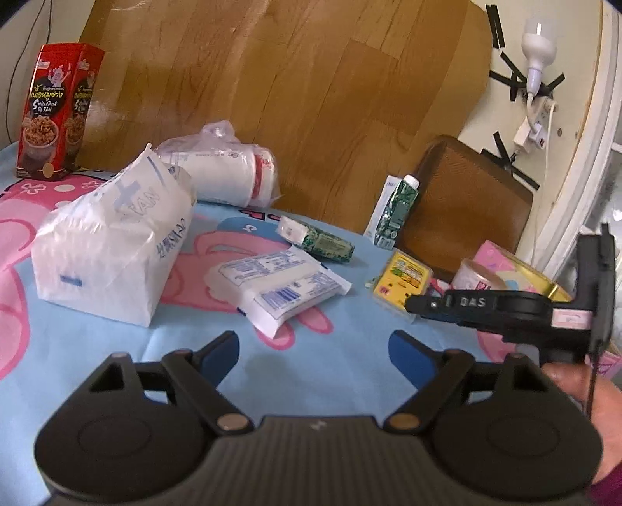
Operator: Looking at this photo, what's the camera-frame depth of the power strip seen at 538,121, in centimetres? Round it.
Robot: From the lens, the power strip seen at 538,121 is about 43 centimetres away.
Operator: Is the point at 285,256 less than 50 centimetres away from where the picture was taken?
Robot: yes
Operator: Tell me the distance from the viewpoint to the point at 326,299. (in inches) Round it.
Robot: The distance from the camera to the point at 326,299 is 10 inches.
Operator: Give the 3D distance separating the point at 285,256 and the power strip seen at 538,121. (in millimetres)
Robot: The straight-line distance between the point at 285,256 and the power strip seen at 538,121 is 611 millimetres.
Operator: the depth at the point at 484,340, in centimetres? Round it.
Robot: The camera sees the point at 484,340 at a depth of 29 centimetres.
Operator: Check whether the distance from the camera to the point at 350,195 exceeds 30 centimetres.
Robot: yes
